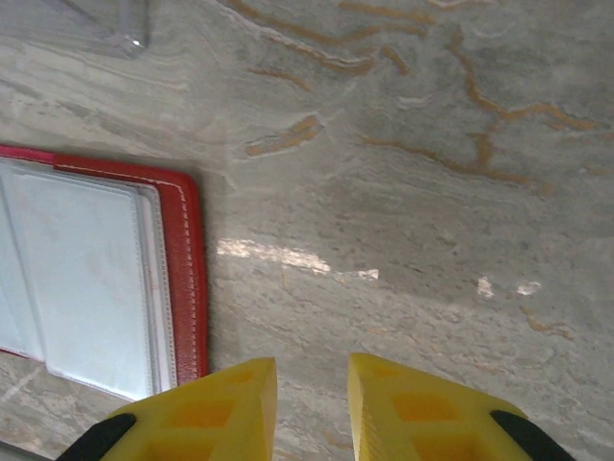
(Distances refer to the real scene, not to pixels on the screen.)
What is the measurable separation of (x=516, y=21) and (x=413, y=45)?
2.2 cm

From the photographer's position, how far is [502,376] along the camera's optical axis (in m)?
0.112

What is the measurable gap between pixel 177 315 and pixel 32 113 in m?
0.088

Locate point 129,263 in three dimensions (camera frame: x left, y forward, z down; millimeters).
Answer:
(63, 131, 11)

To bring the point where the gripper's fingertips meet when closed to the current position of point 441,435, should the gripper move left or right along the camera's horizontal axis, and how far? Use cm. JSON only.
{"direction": "right", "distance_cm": 2.0}

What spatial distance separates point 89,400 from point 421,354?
169 mm

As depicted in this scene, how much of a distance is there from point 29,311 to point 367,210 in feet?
0.499

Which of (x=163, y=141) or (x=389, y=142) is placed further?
(x=163, y=141)

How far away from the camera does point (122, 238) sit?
128mm

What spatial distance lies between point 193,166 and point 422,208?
0.071 meters

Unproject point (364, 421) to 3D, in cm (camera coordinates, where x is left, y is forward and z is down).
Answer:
(-1.0, 7.0, 3.6)

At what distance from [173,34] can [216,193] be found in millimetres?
47

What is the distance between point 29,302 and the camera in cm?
15.7

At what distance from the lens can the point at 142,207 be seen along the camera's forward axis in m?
0.122

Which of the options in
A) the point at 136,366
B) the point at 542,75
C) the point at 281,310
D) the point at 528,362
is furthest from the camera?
the point at 136,366

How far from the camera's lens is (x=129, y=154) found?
125 millimetres

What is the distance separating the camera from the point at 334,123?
10.0cm

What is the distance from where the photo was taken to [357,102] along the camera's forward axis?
97 mm

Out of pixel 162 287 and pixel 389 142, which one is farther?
pixel 162 287

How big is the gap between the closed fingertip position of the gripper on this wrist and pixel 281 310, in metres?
0.038

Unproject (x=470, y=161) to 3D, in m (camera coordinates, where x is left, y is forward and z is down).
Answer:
(-0.041, 0.094, -0.017)

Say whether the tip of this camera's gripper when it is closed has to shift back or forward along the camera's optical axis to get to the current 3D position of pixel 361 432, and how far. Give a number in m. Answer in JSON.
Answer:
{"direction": "back", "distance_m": 0.019}

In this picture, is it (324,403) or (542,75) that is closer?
(542,75)

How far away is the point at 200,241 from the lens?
12.4 centimetres

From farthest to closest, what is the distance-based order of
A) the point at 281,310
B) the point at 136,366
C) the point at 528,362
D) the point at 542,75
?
the point at 136,366 > the point at 281,310 > the point at 528,362 > the point at 542,75

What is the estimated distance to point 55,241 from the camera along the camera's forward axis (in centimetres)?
13.9

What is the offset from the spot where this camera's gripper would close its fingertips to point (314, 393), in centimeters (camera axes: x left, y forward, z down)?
(-0.1, 4.5, 2.5)
